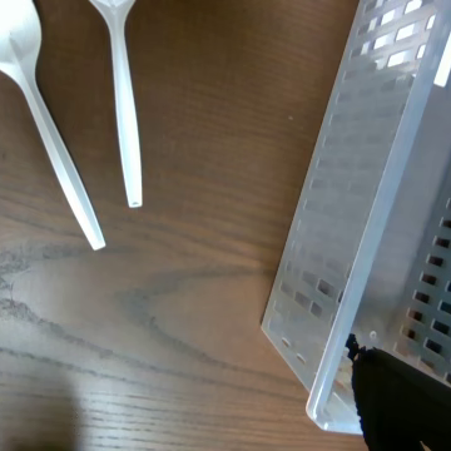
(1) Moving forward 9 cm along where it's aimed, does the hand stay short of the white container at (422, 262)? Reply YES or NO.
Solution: YES.
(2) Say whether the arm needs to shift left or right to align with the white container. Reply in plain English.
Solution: The lateral correction needed for the white container is to the right.
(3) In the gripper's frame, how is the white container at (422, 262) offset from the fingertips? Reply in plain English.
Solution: Measured from the fingertips in the gripper's own frame, the white container at (422, 262) lies 18.4 cm to the right, 7.8 cm down and 17.8 cm forward.
